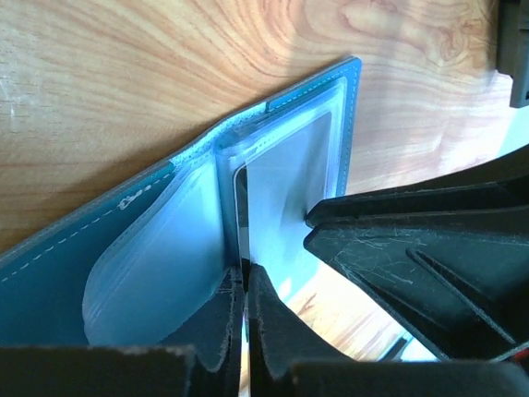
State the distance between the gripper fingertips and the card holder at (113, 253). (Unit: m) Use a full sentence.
The card holder at (113, 253) is located 0.059 m from the end effector's fingertips.

